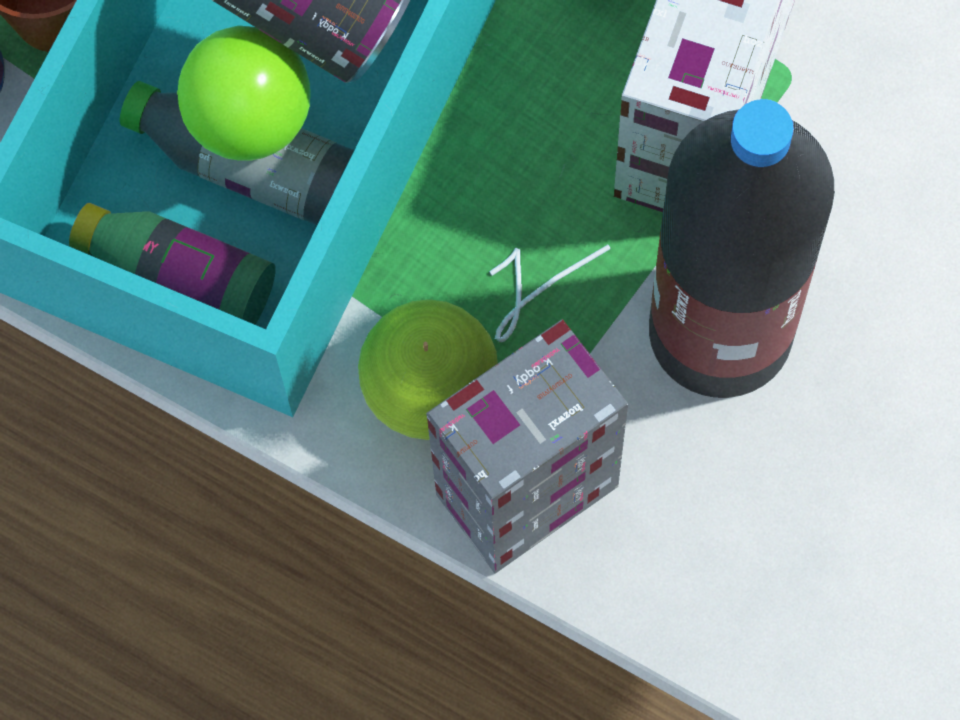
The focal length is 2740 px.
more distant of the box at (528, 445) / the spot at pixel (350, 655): spot at pixel (350, 655)
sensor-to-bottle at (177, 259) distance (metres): 1.63
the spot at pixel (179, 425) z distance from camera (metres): 2.53
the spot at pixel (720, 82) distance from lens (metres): 1.54
